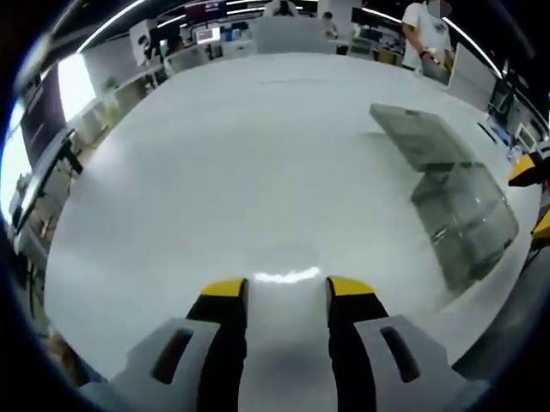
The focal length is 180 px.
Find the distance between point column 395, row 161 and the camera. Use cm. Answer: 19.9 cm
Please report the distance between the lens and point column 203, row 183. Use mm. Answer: 188 mm
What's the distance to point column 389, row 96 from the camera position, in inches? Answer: 13.8 in
